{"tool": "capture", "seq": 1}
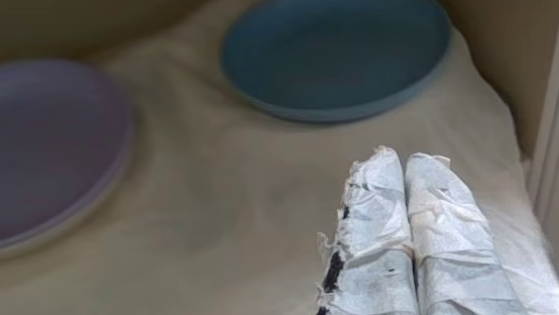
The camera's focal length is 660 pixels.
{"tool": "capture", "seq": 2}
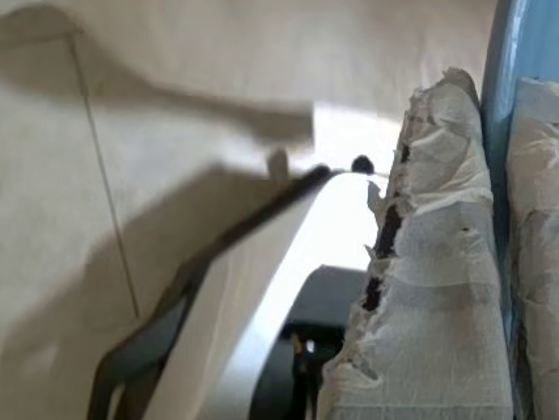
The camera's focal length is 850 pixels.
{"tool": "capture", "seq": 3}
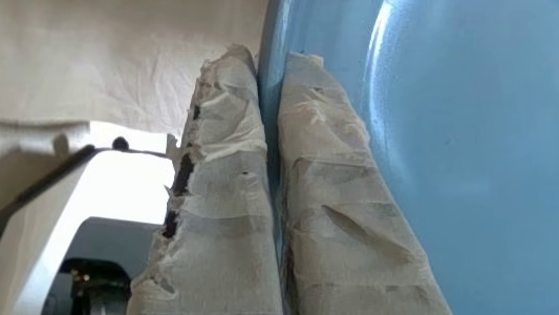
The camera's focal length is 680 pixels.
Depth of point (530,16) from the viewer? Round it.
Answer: 18 cm
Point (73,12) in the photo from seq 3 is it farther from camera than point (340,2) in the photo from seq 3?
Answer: yes
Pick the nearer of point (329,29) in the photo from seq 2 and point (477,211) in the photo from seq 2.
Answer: point (477,211) in the photo from seq 2
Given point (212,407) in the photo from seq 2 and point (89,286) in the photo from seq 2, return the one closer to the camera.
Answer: point (212,407) in the photo from seq 2
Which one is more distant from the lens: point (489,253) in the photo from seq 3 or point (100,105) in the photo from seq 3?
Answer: point (100,105) in the photo from seq 3
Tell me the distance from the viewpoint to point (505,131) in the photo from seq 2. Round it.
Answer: 12 cm
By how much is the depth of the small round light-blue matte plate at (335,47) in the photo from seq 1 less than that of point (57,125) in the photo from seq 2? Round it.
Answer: 38 cm
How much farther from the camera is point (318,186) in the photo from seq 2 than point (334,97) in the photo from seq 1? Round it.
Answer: 33 cm
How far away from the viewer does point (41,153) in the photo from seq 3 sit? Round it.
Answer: 102 cm
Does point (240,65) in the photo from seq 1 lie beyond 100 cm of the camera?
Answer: no
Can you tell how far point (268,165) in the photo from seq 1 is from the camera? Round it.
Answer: 48 cm
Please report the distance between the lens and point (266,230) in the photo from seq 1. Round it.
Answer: 45 cm
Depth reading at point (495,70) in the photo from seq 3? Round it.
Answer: 18 cm
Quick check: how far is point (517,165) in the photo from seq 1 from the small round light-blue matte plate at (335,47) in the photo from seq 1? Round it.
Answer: 18 cm
